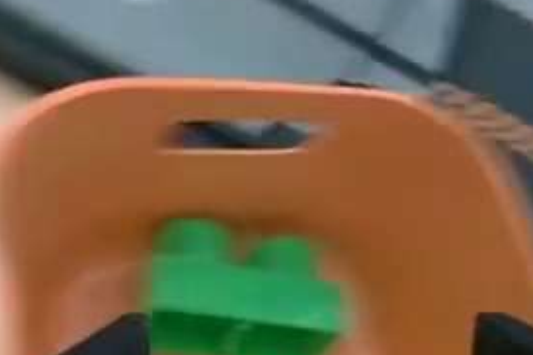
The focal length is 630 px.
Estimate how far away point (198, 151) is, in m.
0.187
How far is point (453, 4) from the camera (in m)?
1.824
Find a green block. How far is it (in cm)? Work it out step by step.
Position in the image: (252, 313)
Edge pixels: (151, 283), (341, 304)
Apparent size = sqrt((341 - 151)^2 + (304 - 283)^2) = 191 px
Real size ≈ 5.9 cm
Depth = focal length * real size / apparent size = 630 * 5.9 / 191 = 19.5 cm
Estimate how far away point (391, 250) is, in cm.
19.9
